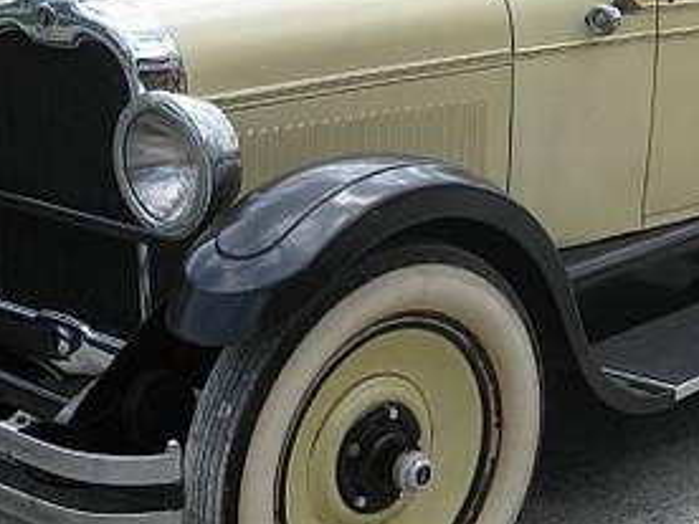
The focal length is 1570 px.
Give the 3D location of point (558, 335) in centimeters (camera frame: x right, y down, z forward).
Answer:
(45, 16, 342)

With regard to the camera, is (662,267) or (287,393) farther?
(662,267)

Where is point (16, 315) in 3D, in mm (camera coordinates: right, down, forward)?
(-768, 121, 3667)

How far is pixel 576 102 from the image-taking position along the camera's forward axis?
3.83m

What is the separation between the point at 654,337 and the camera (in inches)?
156

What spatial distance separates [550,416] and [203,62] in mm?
1587

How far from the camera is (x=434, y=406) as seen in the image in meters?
3.23

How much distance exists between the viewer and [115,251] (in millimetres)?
3432

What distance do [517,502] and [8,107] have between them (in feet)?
4.67

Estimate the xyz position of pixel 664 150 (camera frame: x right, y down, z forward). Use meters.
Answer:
(0.82, -0.29, 4.07)

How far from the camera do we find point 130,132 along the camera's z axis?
3.11 metres

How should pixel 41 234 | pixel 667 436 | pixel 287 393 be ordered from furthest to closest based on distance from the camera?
1. pixel 667 436
2. pixel 41 234
3. pixel 287 393

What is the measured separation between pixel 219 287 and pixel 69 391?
0.82m

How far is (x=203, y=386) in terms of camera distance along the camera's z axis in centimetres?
304

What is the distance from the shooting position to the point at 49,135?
3.47 meters

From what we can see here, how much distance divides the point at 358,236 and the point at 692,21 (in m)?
1.56

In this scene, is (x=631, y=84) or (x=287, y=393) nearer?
(x=287, y=393)

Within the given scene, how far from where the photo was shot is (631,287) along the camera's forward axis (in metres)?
4.03

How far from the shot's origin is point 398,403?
315 cm

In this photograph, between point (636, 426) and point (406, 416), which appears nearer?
point (406, 416)

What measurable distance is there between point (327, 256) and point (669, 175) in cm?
157

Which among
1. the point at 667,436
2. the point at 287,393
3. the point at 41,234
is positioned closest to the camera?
the point at 287,393

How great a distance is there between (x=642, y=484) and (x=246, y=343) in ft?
4.75
